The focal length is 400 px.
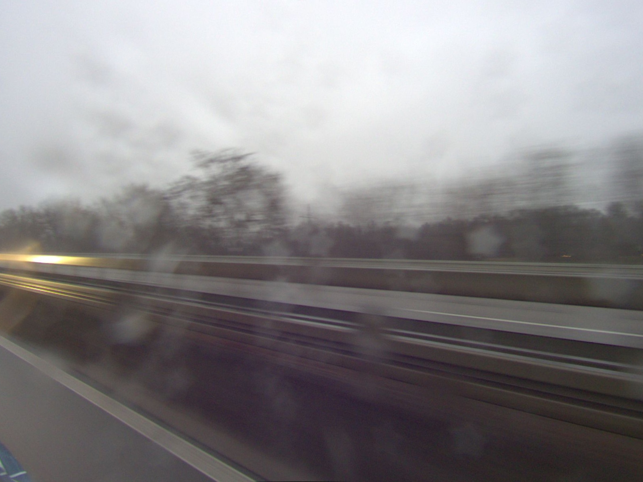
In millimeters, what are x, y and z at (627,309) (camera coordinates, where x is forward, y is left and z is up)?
(2315, -1703, -372)

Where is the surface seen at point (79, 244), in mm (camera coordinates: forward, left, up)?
(48675, 30184, -486)

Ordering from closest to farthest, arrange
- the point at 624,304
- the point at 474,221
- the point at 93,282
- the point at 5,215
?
the point at 624,304 < the point at 93,282 < the point at 474,221 < the point at 5,215

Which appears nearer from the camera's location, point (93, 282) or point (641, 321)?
point (641, 321)

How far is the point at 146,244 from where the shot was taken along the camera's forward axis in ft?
137

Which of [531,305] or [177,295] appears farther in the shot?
[177,295]

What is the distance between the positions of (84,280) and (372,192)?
17.4 m

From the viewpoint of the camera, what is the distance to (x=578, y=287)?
2.48m

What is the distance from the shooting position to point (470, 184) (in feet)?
75.3

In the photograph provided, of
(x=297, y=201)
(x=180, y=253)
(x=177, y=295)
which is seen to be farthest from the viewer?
(x=180, y=253)

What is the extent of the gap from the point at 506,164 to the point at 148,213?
109ft

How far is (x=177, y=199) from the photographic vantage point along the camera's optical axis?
33.1 meters

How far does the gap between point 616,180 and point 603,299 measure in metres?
19.0

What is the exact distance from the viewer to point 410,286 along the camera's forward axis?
3.17 meters

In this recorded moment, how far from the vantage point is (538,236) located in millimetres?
20226

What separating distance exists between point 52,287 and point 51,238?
58965 mm

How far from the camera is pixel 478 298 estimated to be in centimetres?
279

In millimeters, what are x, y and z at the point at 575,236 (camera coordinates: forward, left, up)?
(17486, -10741, 169)

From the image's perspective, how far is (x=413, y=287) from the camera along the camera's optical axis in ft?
10.2

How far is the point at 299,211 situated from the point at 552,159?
48.6 ft

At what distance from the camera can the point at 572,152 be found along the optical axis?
58.2 ft

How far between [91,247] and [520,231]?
4847cm

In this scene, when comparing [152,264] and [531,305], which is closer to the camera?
[531,305]
